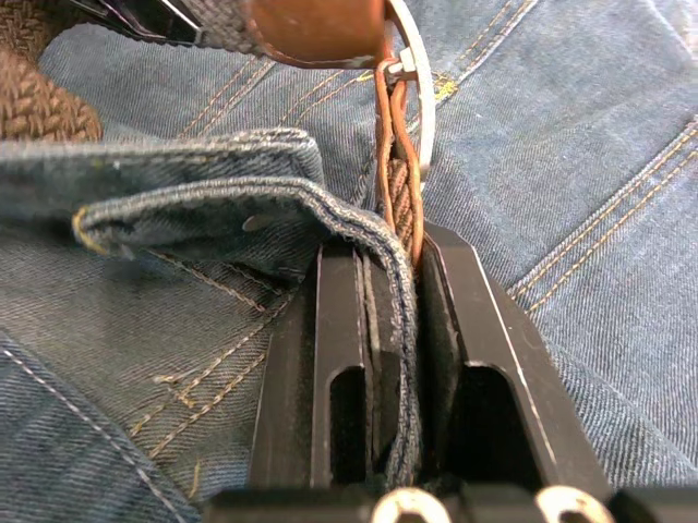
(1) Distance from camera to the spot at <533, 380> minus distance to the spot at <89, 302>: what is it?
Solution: around -1.8 inches
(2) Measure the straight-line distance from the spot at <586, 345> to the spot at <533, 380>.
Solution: around 3.1 inches
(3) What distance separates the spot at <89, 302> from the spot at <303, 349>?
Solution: around 2.8 inches
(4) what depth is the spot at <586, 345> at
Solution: around 4.8 inches
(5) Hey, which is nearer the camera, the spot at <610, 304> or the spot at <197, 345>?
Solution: the spot at <197, 345>
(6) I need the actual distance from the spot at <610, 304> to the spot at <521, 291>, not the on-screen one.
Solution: around 1.1 inches
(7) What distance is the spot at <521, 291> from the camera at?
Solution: around 5.1 inches
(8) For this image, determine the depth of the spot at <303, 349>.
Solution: around 2.4 inches
